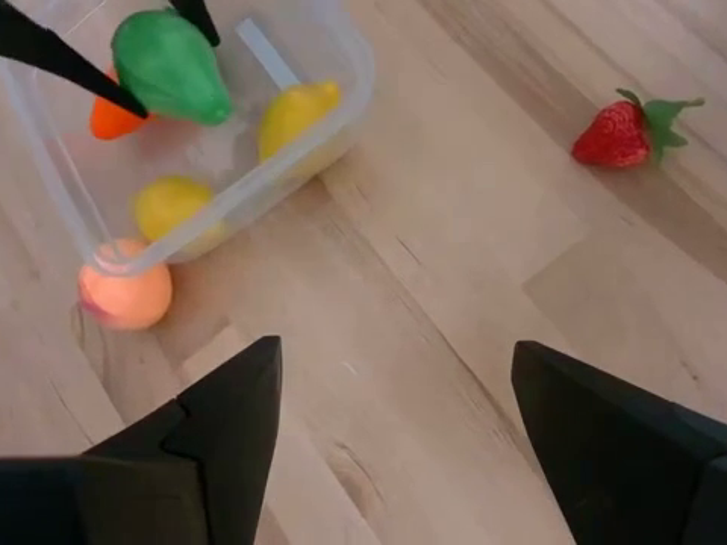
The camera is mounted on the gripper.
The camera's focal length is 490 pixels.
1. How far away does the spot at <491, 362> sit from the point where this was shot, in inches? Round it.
10 in
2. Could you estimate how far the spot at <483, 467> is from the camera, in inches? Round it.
10 in
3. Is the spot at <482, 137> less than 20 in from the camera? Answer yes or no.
yes
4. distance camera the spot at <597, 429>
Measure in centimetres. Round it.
8 cm
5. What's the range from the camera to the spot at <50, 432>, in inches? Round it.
12 in
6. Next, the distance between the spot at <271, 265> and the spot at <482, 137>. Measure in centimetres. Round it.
14 cm
